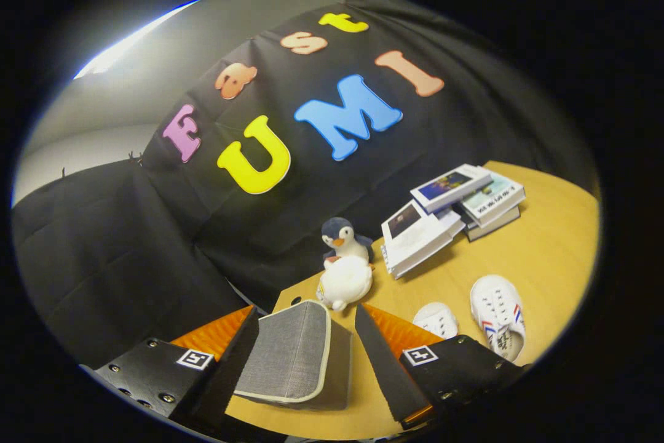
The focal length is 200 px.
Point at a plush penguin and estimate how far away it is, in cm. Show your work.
Position in the image: (347, 243)
Edge pixels: (325, 243), (371, 239)
Size in pixels = √((371 − 325)² + (243 − 239)²) = 46 px
Real size ≈ 14.4 cm
Distance = focal length × real size / size in pixels = 200 × 14.4 / 46 = 62.6 cm
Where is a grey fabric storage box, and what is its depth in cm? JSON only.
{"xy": [296, 377], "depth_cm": 20.7}
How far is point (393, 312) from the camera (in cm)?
40.2
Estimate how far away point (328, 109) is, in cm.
65.7
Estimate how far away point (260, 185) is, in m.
0.85
